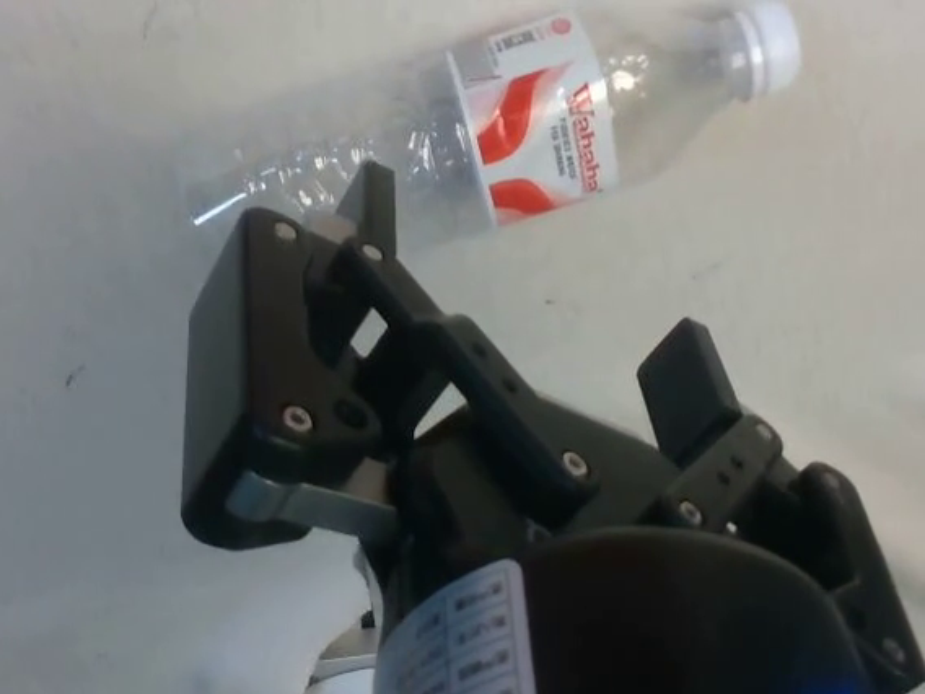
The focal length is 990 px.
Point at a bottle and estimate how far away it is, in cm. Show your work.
Position in the image: (534, 129)
Opposite edges: (198, 224), (797, 34)
Size in the image = sqrt((797 - 198)^2 + (224 - 34)^2) = 628 px
Actual size: about 22.3 cm
Distance from the camera = focal length * actual size / size in the image = 990 * 22.3 / 628 = 35.2 cm
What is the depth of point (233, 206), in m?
0.361
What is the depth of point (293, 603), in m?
0.577
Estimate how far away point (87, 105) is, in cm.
38.5
